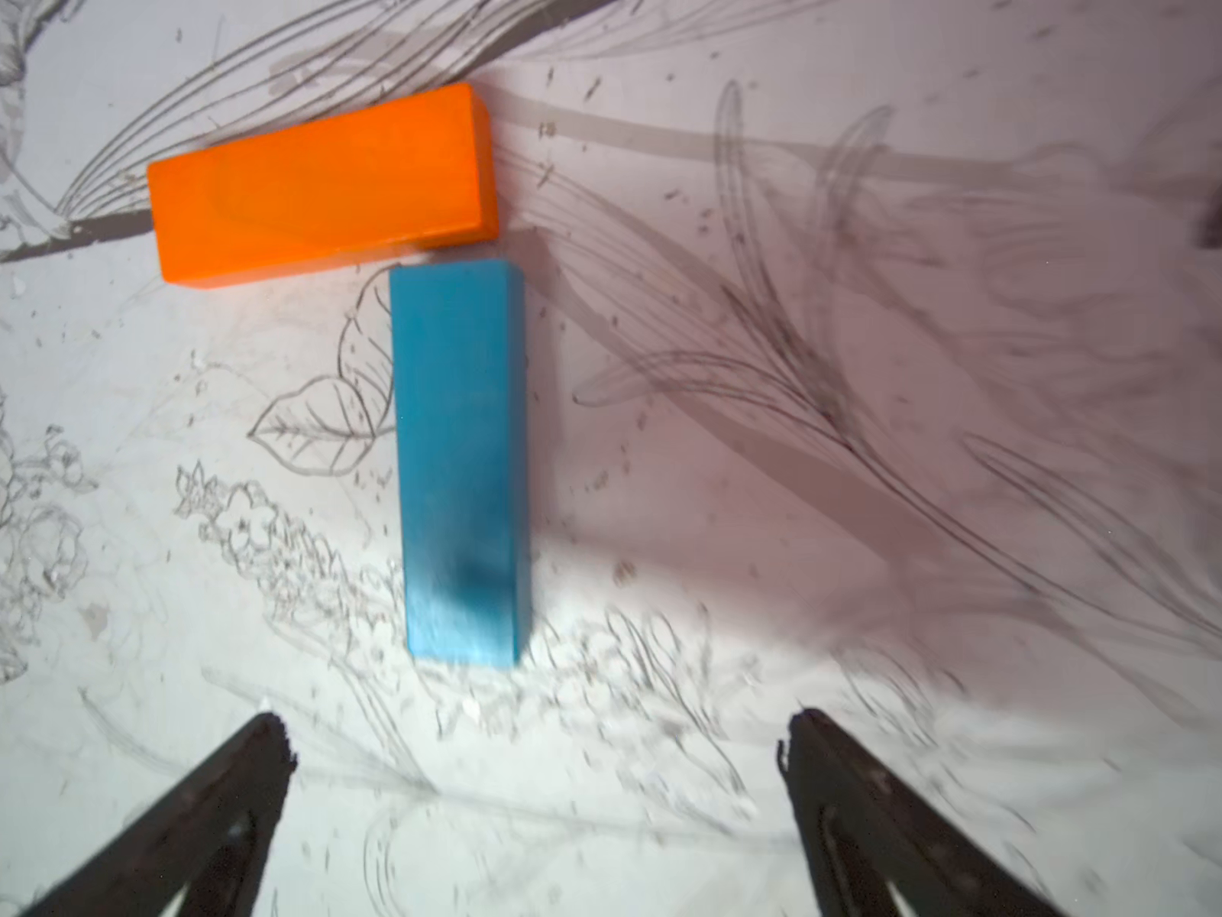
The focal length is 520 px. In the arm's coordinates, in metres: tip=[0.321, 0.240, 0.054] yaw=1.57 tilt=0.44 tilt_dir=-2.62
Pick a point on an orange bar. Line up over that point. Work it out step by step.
Orange bar: pixel (361, 186)
Spot straight below the gripper: (576, 645)
Offset right in the picture ≈ -0.048 m
Offset up in the picture ≈ 0.105 m
Picture right, in the arm's axes = (cos(yaw), sin(yaw)) = (cos(1.57), sin(1.57)) = (0.001, 1.000)
Picture up, in the arm's axes = (-sin(yaw), cos(yaw)) = (-1.000, 0.001)
Move = offset right × picture right + offset up × picture up = -0.048 × (0.001, 1.000) + 0.105 × (-1.000, 0.001) = (-0.105, -0.048) m
Goal = tip + move = (0.321, 0.240) + (-0.105, -0.048) = (0.216, 0.192) m
Length of the move = √((-0.105)² + (-0.048)²) = 0.115 m
Lined up before the move (within 0.02 m)? 0.115 ≥ 0.02, so no
